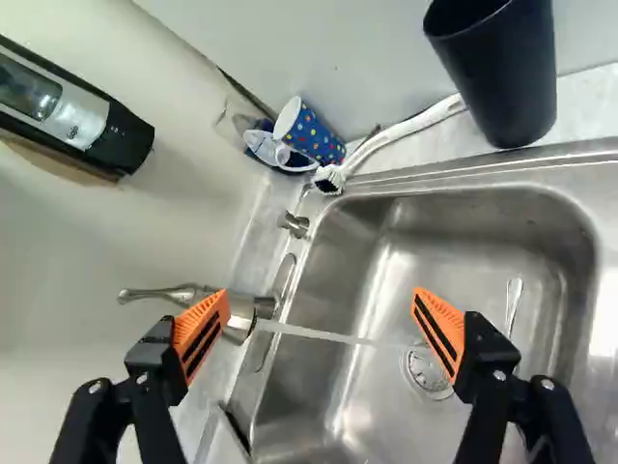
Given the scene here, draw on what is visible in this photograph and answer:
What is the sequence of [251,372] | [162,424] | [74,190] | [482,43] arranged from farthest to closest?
[251,372]
[74,190]
[482,43]
[162,424]

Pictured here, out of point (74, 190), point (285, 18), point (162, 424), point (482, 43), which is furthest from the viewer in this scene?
point (74, 190)

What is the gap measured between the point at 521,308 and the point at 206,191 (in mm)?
633

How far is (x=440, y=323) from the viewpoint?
138 millimetres

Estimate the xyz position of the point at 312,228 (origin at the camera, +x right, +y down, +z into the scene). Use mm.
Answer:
(-12, -28, 516)

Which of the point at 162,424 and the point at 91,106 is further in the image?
the point at 91,106

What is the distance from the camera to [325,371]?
531mm

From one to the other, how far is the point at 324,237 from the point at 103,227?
0.41 meters

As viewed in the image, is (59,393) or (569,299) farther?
(59,393)

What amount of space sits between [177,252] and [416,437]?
0.59 metres

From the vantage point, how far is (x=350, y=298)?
0.56m

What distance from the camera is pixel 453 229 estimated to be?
42.7cm

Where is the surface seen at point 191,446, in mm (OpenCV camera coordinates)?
(-280, 456, 503)

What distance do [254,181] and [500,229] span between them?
50.9cm

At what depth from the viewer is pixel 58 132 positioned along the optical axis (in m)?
0.29

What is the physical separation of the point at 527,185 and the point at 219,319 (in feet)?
1.11

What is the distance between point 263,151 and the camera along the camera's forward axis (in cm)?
50.2

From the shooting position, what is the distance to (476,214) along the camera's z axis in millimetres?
347

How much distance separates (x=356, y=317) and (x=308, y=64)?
52.1 cm

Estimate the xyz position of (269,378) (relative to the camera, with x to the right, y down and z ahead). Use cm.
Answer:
(-9.7, 27.8, 46.6)

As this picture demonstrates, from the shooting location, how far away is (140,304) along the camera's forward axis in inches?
17.60

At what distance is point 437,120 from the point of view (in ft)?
1.17

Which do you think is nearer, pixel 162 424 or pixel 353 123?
pixel 162 424
